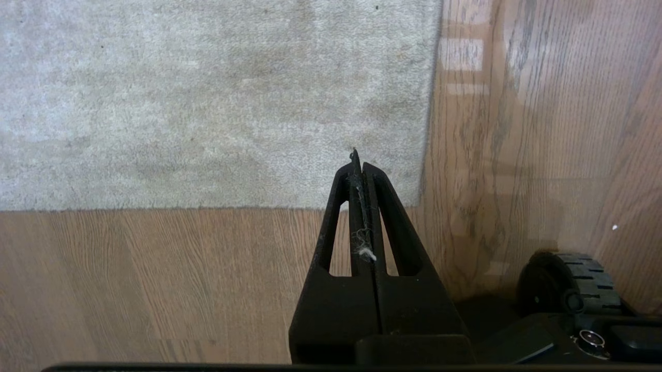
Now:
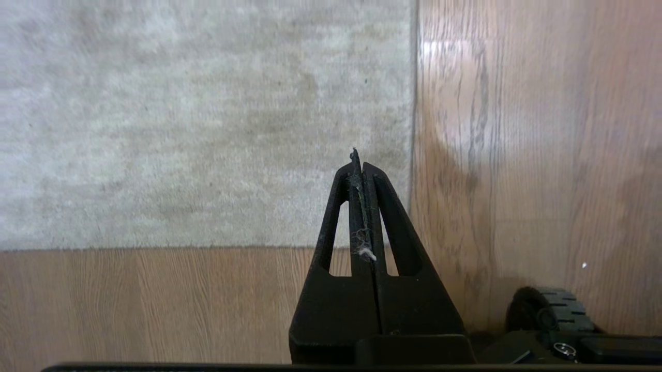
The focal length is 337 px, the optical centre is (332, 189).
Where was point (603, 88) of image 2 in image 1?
out of view
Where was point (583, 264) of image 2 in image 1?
[614, 226]
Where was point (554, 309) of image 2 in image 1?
[579, 282]
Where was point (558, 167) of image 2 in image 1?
[605, 117]
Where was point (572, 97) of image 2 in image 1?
[644, 25]
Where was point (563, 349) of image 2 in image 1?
[590, 338]
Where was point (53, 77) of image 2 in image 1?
out of view
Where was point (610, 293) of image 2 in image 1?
[637, 256]
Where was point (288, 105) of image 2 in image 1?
[278, 40]
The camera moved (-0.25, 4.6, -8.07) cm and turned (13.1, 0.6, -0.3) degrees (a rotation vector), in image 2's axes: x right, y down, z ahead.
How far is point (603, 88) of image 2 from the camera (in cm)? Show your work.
Match in image 1: out of view, so can't triangulate
Depth by eye ≈ 53.5 cm
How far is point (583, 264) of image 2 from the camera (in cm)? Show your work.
Match in image 1: (614, 226)
Lens distortion: small
Without the rotation = (614, 226) rotated by (-13.1, -0.6, 0.3) degrees = (623, 308)
Disparity in y = 308 - 264 = 44 px
Pixels from centre = 308 - 189 = 119 px
Depth = (focal length × move down - pixels from centre × move ahead) / disparity = (337 × 4.6 - 119 × (-8.07)) / 44 = (1550.2 - (-960.33)) / 44 = 2510.53 / 44 = 57.1 cm
